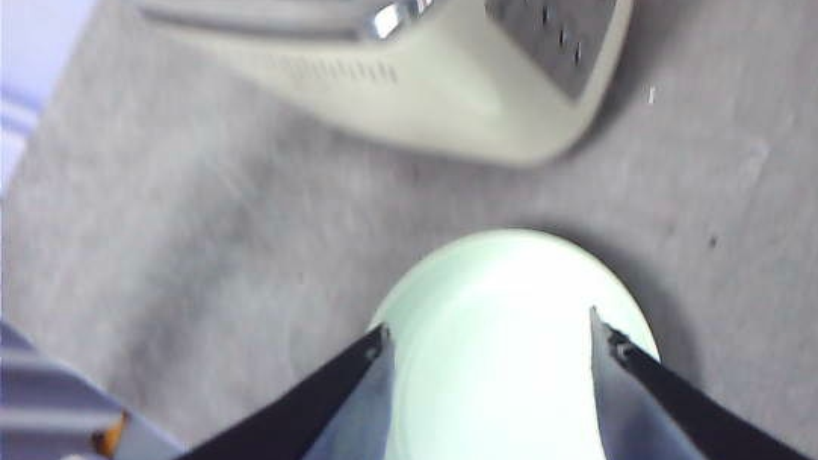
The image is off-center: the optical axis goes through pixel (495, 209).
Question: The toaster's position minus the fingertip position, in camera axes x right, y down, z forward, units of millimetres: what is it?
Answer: (-24, -112, 156)

